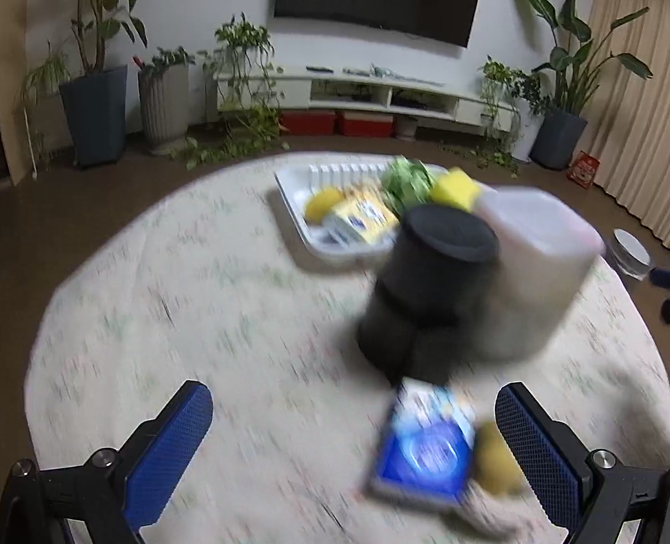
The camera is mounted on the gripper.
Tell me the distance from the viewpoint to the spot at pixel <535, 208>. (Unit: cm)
23.6

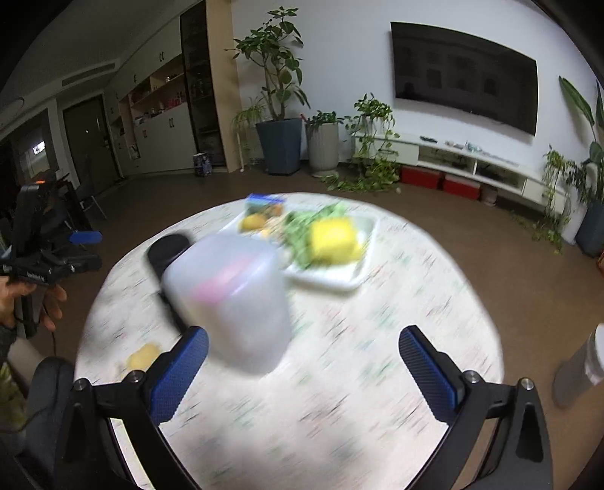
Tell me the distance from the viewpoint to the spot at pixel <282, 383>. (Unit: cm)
22.5

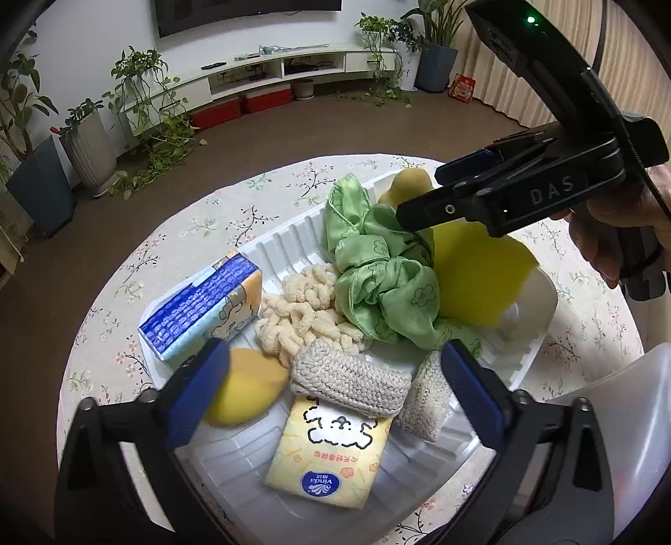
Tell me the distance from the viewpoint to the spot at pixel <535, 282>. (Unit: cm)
17.1

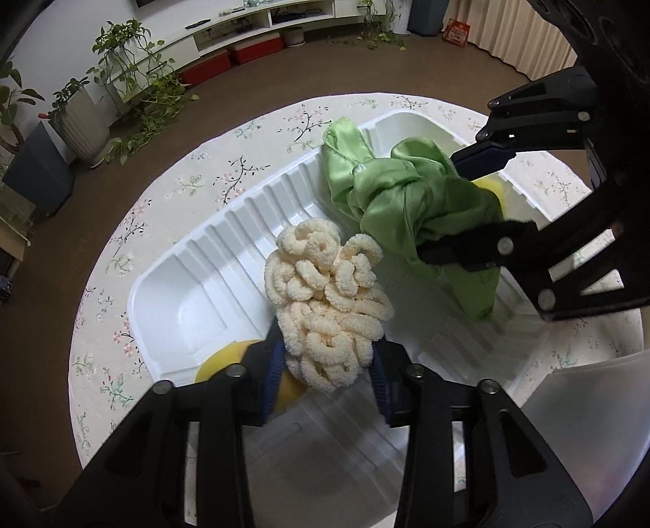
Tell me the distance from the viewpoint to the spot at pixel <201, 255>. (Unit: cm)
14.9

